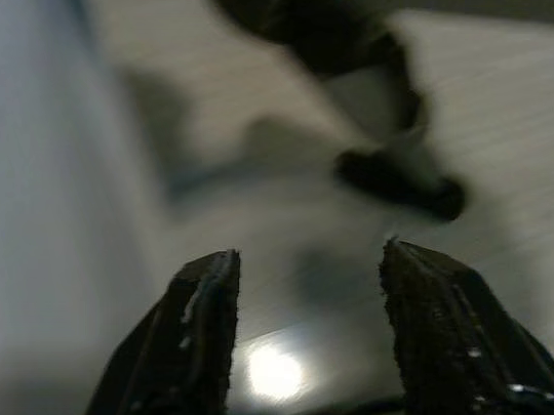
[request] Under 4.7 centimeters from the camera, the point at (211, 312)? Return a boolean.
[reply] false
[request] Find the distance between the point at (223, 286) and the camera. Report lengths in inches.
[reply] approximately 3.4 inches
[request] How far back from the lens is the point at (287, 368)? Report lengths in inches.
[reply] approximately 20.0 inches
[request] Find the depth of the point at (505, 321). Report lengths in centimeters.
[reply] approximately 6.8 centimeters
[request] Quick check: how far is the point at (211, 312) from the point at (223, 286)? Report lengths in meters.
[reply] approximately 0.009 meters
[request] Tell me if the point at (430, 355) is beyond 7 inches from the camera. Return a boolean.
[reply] false
